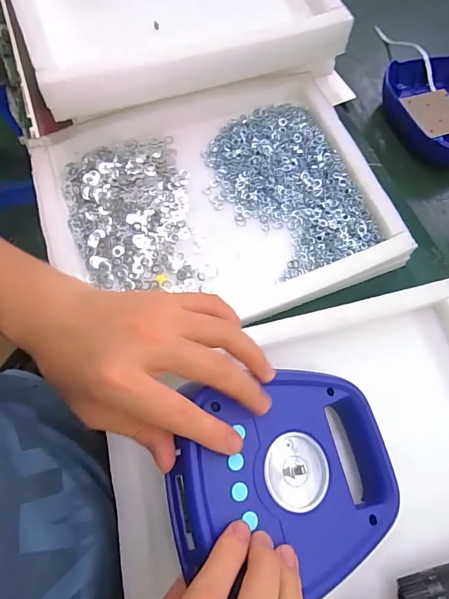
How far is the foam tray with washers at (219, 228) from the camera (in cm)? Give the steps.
Edge pixels: (49, 262), (374, 173)
Real size ≈ 37.3 cm
Size in the image = √((374 − 49)² + (262 − 173)²) = 337 px
Focal length ≈ 380 px
Distance = focal length × real size / size in the image = 380 × 37.3 / 337 = 42.1 cm
